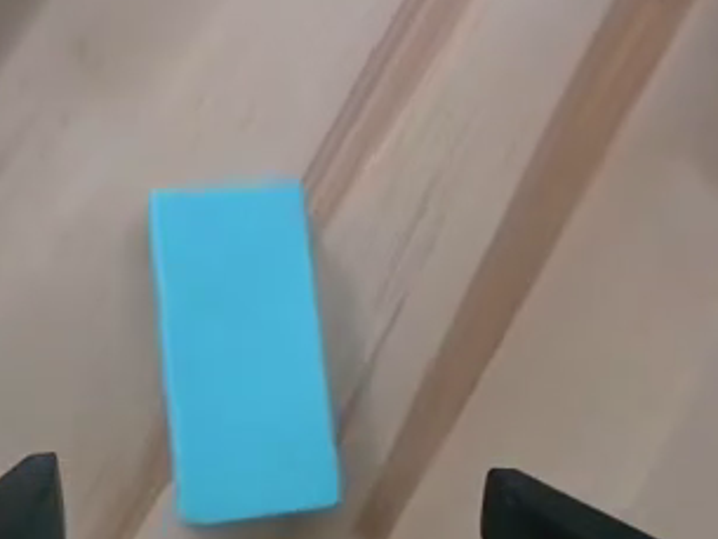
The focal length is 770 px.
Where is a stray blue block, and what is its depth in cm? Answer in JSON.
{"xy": [238, 307], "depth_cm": 13.7}
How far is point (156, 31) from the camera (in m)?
0.152
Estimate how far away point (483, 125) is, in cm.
16.2
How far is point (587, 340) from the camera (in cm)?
16.2
